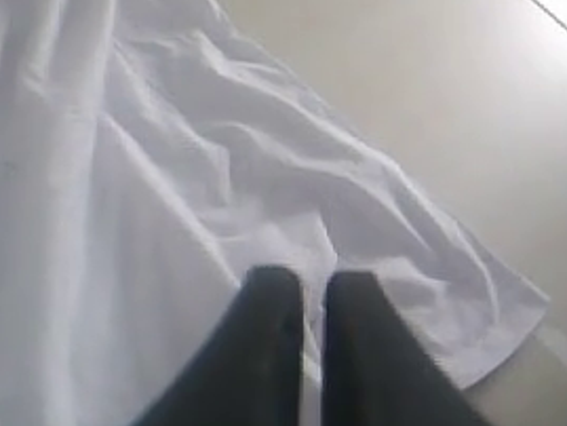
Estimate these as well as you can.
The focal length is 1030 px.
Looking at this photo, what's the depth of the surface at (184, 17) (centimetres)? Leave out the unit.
73.9
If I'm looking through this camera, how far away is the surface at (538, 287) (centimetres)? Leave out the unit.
74.2
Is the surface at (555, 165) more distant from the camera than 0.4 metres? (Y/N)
Y
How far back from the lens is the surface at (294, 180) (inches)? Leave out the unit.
27.4
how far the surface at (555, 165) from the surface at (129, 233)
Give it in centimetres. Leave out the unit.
37.4
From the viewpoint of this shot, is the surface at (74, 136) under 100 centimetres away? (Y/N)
Y
